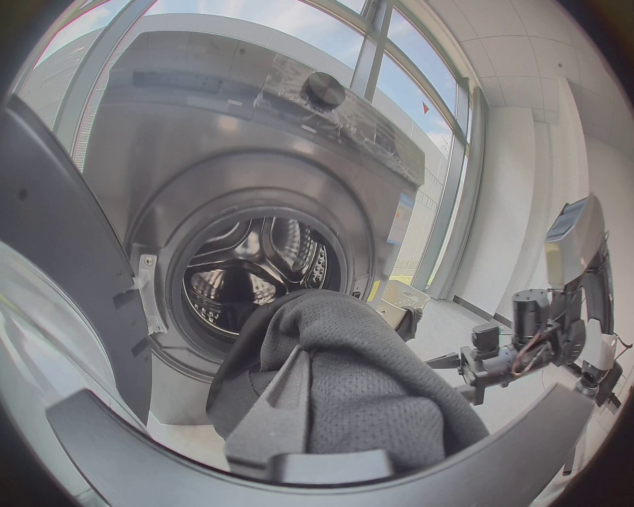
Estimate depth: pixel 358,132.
229 mm

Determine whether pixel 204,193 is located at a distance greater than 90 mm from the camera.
yes

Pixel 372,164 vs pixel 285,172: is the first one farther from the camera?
yes

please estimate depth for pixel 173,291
196 mm

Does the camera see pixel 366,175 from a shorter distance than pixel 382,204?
yes

